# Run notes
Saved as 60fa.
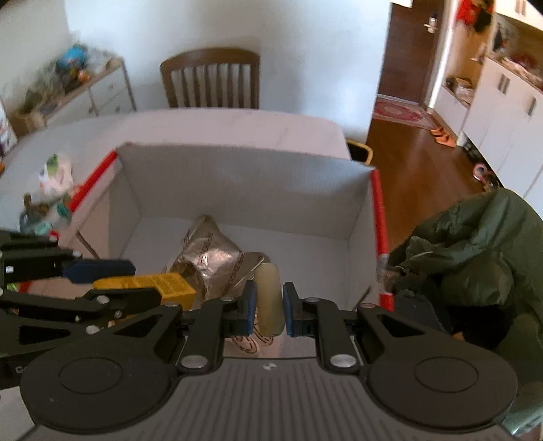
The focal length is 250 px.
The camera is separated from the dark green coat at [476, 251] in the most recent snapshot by 40 cm.
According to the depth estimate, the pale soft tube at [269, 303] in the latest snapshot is 13 cm from the camera.
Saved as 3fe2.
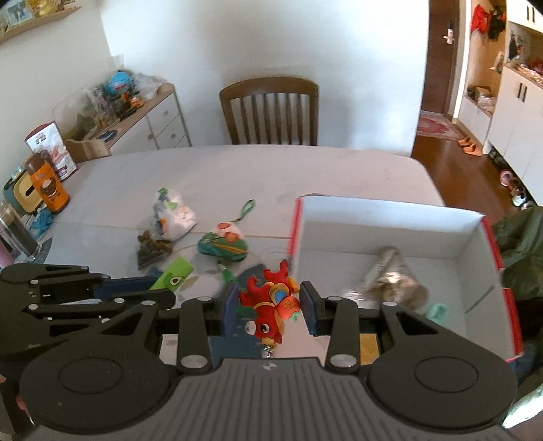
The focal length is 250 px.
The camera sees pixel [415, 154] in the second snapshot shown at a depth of 184 cm.
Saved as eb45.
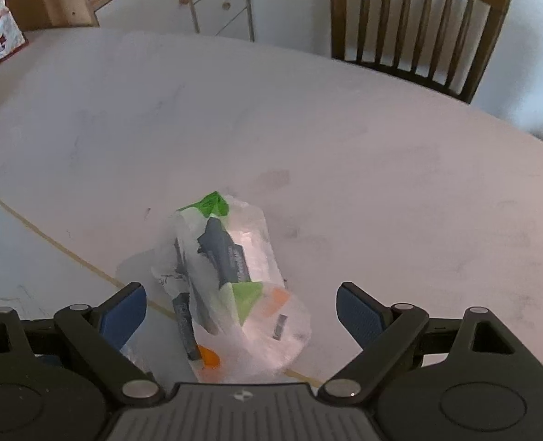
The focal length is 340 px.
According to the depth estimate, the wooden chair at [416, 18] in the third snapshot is 74 cm from the camera.
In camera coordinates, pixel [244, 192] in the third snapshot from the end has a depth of 26 cm.
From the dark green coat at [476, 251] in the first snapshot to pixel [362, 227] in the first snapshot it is 39 cm.
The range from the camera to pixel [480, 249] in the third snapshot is 23 cm.
